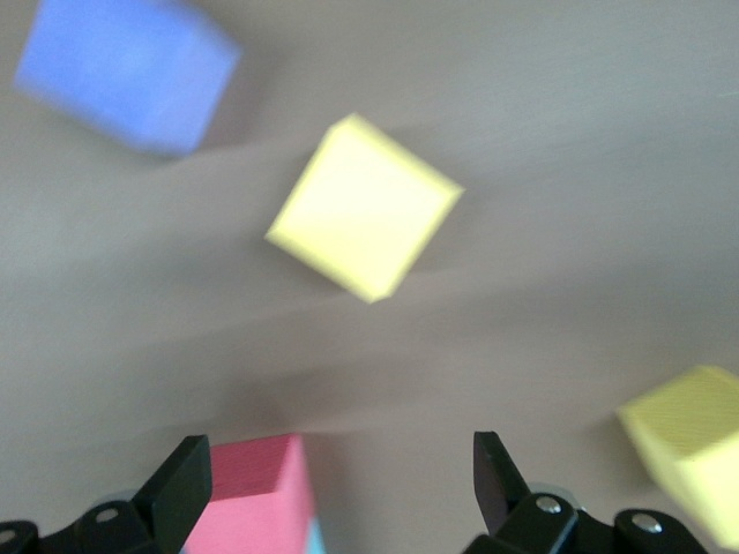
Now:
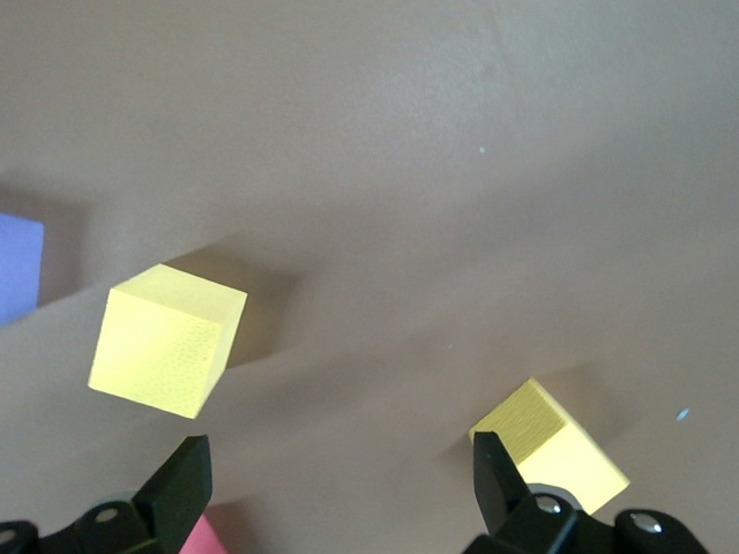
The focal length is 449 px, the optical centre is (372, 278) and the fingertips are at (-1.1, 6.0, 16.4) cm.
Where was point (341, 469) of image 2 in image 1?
[470, 421]
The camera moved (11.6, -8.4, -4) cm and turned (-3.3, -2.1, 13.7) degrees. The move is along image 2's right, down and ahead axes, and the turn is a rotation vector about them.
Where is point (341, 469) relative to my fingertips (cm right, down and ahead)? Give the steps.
In image 1: (470, 421)
Lens distortion: small
With the camera's turn undone = (470, 421) rotated by (3.3, 2.1, -13.7) degrees = (514, 366)
Shift in x = 514 − 341 = 173 px
Pixels from centre = 514 − 372 = 142 px
Depth = (focal length × move right − pixels from centre × move ahead) ÷ shift = (449 × 11.6 − 142 × (-4)) ÷ 173 = (5208.4 − (-568)) ÷ 173 = 5776.4 ÷ 173 = 33.4 cm
Right of the camera = (x − centre x) × depth ÷ focal length = (341 − 372) × 33.4 ÷ 449 = -2.3 cm
Down from the camera = (y − centre y) × depth ÷ focal length = (469 − 278) × 33.4 ÷ 449 = 14.2 cm
Offset = (right, down, depth) − fingertips = (-2.3, 14.2, 33.4) − (-1.1, 6.0, 16.4) = (-1.2, 8.2, 17.0) cm
Is that point where the fingertips would close? no
